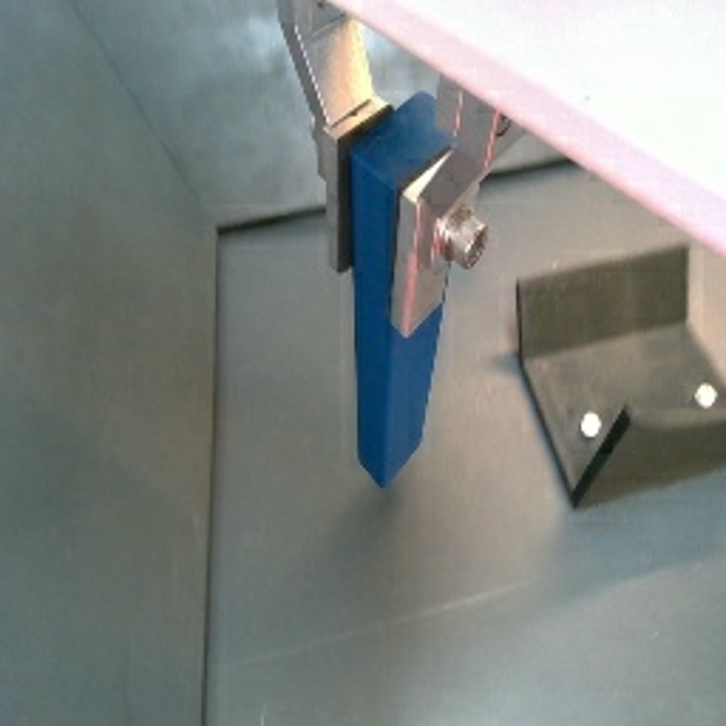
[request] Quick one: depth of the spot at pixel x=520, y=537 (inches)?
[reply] The depth is 9.8 inches.
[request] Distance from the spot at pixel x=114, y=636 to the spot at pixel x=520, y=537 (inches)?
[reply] I get 8.1 inches.
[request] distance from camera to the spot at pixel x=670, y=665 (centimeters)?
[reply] The spot at pixel x=670, y=665 sits about 21.6 centimeters away.
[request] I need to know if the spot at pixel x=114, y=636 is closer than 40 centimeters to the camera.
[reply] yes
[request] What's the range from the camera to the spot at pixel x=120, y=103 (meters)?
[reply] About 0.334 meters from the camera.
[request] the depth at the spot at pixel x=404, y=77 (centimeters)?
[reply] About 36.4 centimeters from the camera.
